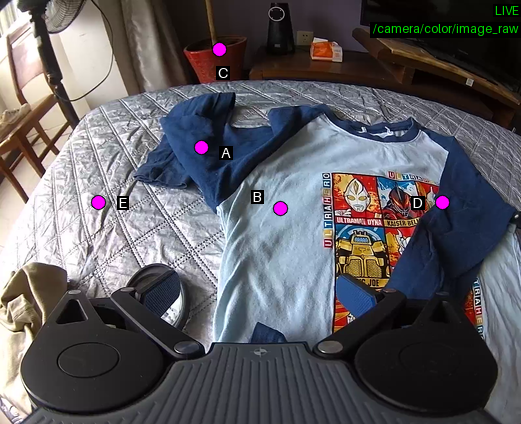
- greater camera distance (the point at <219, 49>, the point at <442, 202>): The point at <219, 49>
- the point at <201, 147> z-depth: 28.9cm
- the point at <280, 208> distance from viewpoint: 25.1cm
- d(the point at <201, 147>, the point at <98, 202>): 16.0cm
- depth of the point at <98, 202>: 27.5cm
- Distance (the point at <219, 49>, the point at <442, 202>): 83.7cm
